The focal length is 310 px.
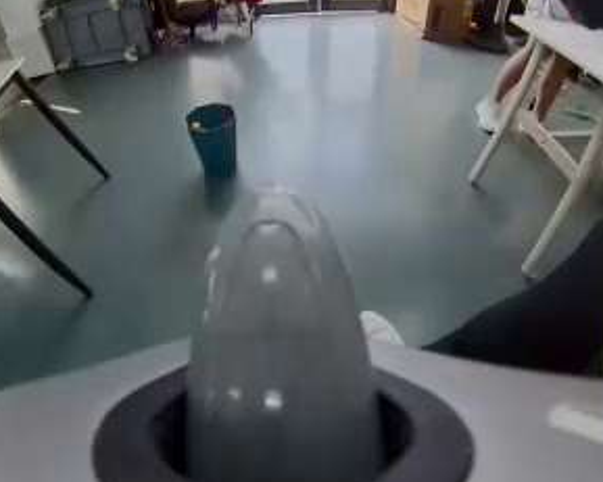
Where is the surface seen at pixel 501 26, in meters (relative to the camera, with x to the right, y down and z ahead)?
(2.023, -1.954, 2.369)

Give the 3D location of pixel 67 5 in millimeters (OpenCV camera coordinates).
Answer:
(-2071, -2031, 1827)

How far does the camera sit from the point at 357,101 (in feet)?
5.668

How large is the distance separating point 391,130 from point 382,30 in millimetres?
1638

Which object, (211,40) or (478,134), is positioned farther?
(211,40)

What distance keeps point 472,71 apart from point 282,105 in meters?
1.475

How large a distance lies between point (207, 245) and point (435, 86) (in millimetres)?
1737

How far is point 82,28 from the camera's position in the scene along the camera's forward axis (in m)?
2.007

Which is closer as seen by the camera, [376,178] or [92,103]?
[376,178]

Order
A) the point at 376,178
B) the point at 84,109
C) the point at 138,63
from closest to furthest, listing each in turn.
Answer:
the point at 376,178, the point at 84,109, the point at 138,63

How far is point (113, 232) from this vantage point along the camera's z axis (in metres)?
1.189

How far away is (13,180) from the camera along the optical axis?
137.7 centimetres

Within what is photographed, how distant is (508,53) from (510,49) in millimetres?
105

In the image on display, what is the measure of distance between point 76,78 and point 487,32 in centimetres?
397.6

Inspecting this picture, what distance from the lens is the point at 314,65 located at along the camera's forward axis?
202.7 centimetres

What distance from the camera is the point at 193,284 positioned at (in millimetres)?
1068

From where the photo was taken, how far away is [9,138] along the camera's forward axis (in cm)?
164.0

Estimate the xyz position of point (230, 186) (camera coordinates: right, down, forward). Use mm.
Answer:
(-310, -234, 1339)

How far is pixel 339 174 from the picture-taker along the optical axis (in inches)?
54.04

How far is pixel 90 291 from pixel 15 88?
2992 millimetres

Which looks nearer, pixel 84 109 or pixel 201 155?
pixel 201 155

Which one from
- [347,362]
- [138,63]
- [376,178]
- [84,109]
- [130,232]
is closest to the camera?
[347,362]

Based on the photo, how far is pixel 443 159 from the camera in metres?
1.422
